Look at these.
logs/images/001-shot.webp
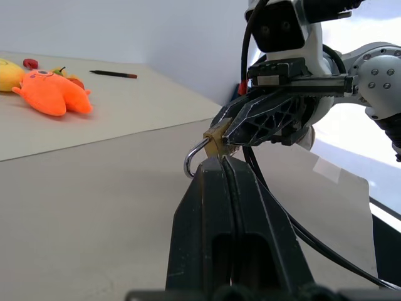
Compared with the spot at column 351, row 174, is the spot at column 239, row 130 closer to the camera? Yes.
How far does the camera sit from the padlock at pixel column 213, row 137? 5.3 inches.
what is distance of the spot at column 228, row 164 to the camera 3.3 inches.
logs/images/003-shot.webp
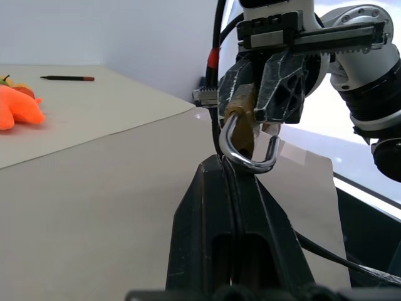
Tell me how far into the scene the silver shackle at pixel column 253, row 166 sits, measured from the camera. 3.0 inches.
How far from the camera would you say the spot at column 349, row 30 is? 4.8 inches.
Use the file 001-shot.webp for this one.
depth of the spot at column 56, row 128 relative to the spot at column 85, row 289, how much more 7.0 inches.
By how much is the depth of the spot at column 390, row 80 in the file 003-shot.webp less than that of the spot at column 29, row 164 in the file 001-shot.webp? 1.4 inches.
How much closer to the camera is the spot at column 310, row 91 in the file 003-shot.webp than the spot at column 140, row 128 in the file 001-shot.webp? 11.5 inches.
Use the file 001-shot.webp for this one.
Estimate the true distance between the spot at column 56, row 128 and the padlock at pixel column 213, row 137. 11.8 inches.
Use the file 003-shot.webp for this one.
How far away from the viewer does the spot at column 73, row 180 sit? 11.4 inches.
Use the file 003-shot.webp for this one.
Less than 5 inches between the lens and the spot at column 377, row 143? No.
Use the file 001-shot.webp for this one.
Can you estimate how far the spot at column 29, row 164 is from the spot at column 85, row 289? 6.5 inches.
